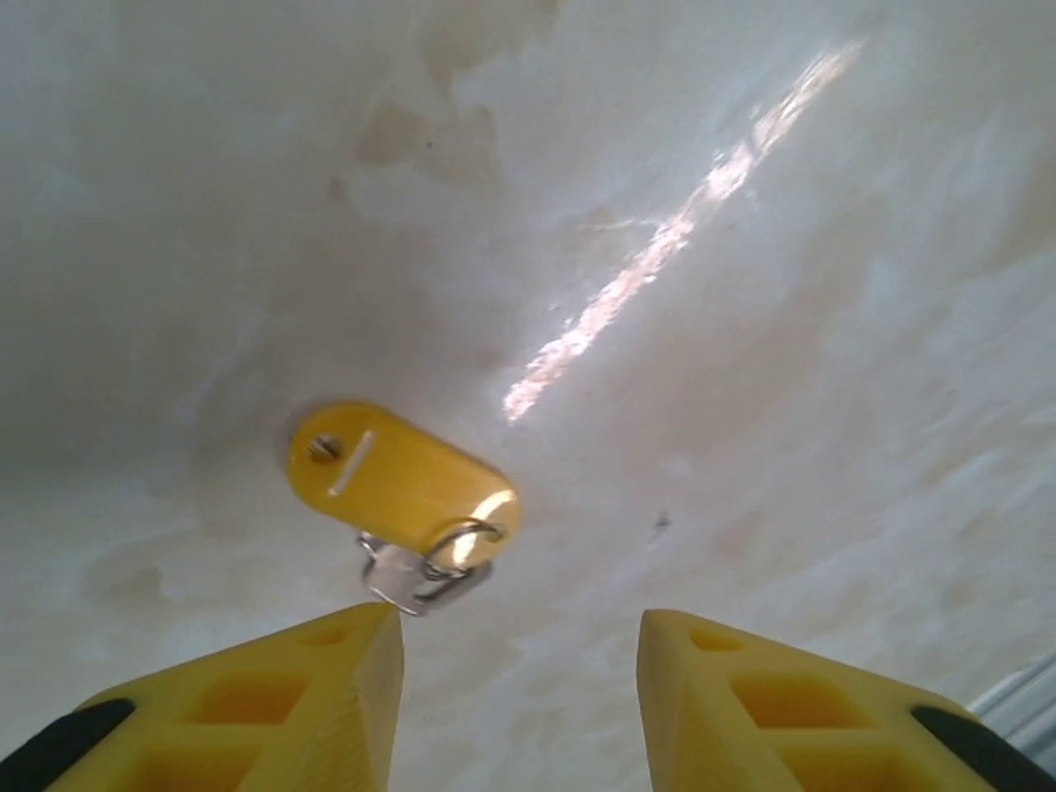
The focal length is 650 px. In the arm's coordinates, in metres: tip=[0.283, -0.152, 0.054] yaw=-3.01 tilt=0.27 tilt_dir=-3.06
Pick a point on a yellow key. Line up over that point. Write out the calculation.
Yellow key: pixel (405, 479)
Going straight down, the gripper lands at: (468, 486)
Gap right in the picture ≈ -0.013 m
Gap up in the picture ≈ 0.004 m
Picture right, in the arm's axes = (cos(yaw), sin(yaw)) = (cos(-3.01), sin(-3.01)) = (-0.991, -0.131)
Picture up, in the arm's axes = (-sin(yaw), cos(yaw)) = (0.131, -0.991)
Move = gap right × picture right + gap up × picture up = -0.013 × (-0.991, -0.131) + 0.004 × (0.131, -0.991) = (0.013, -0.002) m
Target = tip + move = (0.283, -0.152) + (0.013, -0.002) = (0.296, -0.154) m
Distance to move = √(0.013² + (-0.002)²) = 0.013 m
Lined up before the move (within 0.02 m)? 0.013 < 0.02, so yes
